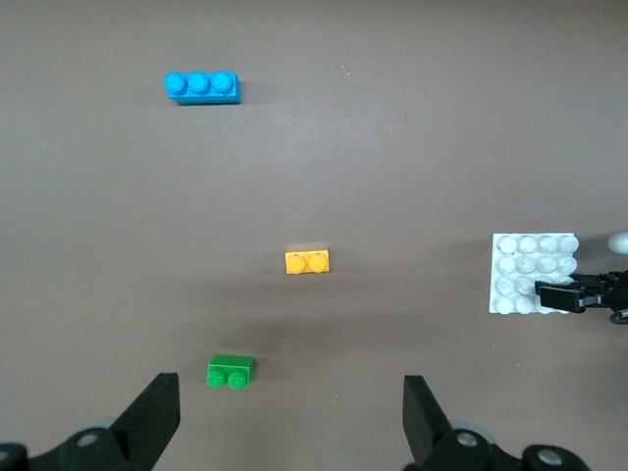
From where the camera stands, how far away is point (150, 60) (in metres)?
0.55

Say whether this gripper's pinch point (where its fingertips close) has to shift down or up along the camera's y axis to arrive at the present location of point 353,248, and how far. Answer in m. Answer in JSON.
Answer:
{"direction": "up", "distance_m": 0.048}

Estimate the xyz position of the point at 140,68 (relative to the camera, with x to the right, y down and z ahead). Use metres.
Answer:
(-0.257, -0.250, 0.549)

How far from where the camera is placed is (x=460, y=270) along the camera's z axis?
59.6 cm

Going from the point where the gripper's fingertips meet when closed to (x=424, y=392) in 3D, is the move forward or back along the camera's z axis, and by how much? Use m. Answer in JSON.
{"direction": "back", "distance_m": 0.027}

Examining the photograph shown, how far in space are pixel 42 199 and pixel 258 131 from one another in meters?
0.34

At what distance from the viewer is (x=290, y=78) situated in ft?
1.82

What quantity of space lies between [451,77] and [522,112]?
0.396 feet

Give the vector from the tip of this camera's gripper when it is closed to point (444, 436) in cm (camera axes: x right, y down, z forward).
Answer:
(4.9, -0.3, -5.0)

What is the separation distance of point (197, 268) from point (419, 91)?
1.405 feet

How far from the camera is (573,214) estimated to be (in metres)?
0.59

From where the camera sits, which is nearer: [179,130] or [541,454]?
[541,454]

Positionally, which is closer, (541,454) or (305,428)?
(541,454)

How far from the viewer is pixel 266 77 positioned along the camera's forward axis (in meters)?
0.56

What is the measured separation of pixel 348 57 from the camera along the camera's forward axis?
1.817 ft

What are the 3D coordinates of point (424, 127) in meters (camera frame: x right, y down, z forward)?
(0.161, -0.169, 0.568)

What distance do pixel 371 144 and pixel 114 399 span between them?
0.57 metres

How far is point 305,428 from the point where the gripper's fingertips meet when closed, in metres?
0.52

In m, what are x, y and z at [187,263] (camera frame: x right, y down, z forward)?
(-0.199, 0.037, 0.586)

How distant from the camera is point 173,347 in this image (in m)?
0.60

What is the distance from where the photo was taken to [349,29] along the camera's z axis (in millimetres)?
549

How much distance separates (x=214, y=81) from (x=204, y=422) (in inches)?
20.65

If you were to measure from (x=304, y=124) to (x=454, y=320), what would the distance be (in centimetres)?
38.6

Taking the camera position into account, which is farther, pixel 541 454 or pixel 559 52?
pixel 559 52

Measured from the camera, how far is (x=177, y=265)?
58.6 centimetres
